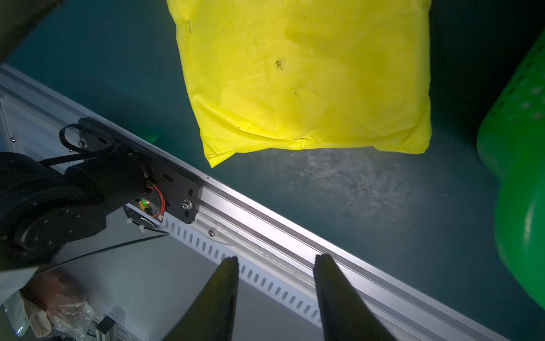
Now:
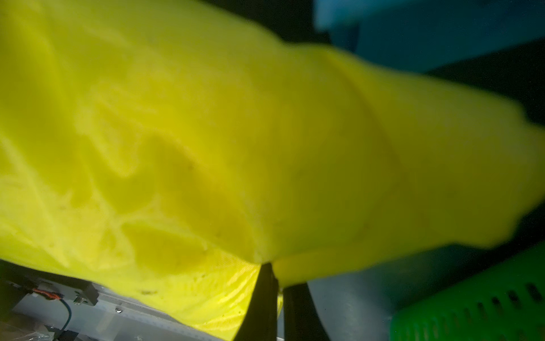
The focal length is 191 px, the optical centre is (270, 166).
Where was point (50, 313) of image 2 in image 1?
[117, 274]
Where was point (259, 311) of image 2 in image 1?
on the gripper
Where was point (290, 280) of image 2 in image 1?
moved
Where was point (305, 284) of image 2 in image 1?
moved
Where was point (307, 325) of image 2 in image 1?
on the gripper
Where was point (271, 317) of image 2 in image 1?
on the gripper
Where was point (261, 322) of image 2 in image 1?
on the gripper
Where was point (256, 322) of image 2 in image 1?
on the gripper
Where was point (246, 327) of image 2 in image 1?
on the gripper
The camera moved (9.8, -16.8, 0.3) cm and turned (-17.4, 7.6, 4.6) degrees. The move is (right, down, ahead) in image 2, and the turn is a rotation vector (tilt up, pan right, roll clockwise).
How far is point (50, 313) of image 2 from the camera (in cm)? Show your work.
Match in image 1: (117, 274)
Lens distortion: small, but non-square pixels can throw off triangulation
Estimated depth ≈ 38.9 cm
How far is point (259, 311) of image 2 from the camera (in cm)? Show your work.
Match in image 1: it moves with the camera, so can't triangulate
Estimated depth ≈ 6.2 cm
